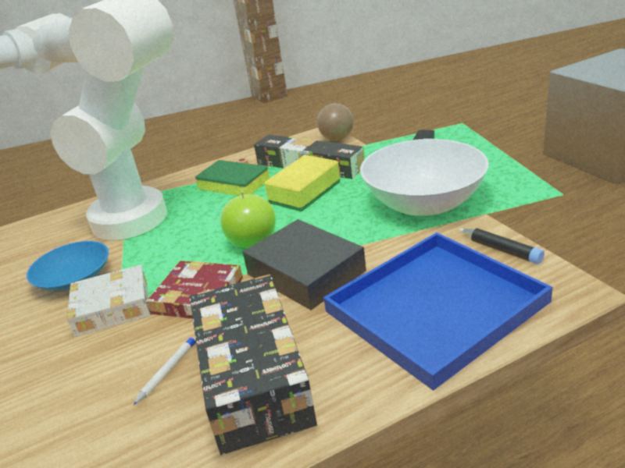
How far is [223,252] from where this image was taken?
79.6cm

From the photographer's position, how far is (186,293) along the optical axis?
68.8 cm

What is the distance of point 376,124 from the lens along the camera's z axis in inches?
113.48

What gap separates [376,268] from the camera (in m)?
0.68

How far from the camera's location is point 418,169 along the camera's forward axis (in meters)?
0.88

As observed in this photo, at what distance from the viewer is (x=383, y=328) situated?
61.9 cm

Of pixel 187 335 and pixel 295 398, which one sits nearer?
pixel 295 398

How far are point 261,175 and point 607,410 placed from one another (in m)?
0.95

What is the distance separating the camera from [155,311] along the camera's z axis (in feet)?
2.27

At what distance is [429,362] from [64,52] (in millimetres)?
715

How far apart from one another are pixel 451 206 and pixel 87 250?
1.662 ft

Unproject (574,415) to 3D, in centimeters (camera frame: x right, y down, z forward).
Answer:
(58.1, 40.3, 129.3)

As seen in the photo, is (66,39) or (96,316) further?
(66,39)

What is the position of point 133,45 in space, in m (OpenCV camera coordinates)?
(-0.210, -0.221, 0.683)

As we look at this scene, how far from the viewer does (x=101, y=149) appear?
78.1cm

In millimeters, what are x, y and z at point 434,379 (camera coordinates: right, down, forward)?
(112, 134, 536)

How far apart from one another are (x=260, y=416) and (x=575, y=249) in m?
1.57

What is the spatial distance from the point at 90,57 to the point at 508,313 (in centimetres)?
56.9

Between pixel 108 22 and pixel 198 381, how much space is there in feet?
1.38

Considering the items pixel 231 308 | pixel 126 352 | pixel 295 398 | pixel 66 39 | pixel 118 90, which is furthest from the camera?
pixel 66 39

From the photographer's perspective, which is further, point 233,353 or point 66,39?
point 66,39

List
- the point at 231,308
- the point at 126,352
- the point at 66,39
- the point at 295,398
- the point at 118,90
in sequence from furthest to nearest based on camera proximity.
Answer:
the point at 66,39 > the point at 118,90 > the point at 126,352 > the point at 231,308 > the point at 295,398

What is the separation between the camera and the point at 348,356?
59.6 centimetres
